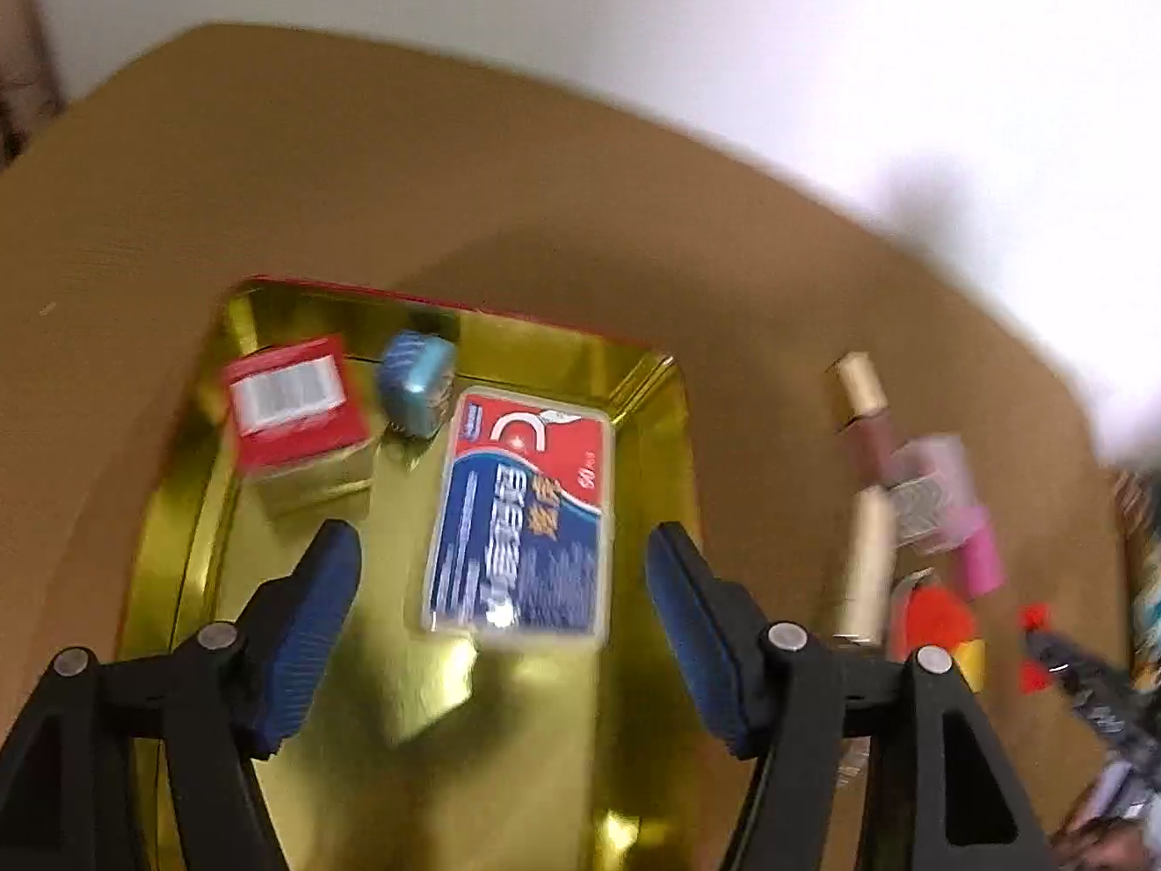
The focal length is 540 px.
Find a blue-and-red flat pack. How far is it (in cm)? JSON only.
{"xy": [525, 523], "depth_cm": 18.7}
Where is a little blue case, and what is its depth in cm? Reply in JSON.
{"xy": [415, 378], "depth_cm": 20.1}
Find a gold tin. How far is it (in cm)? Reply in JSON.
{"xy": [424, 743], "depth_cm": 16.9}
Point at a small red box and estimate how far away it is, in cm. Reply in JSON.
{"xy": [296, 404], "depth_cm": 17.9}
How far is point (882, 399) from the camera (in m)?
0.310
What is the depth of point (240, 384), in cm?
17.6
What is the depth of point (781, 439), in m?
0.267
